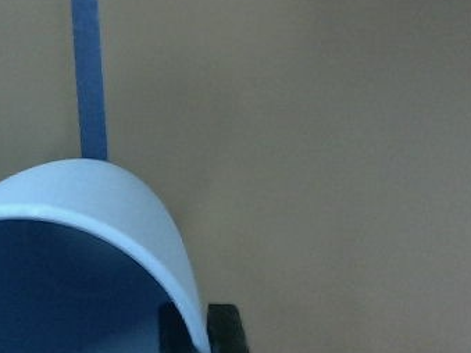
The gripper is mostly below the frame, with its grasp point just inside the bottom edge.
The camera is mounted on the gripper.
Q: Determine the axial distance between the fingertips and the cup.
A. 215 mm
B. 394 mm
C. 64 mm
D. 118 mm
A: C
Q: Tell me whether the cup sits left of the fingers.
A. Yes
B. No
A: A
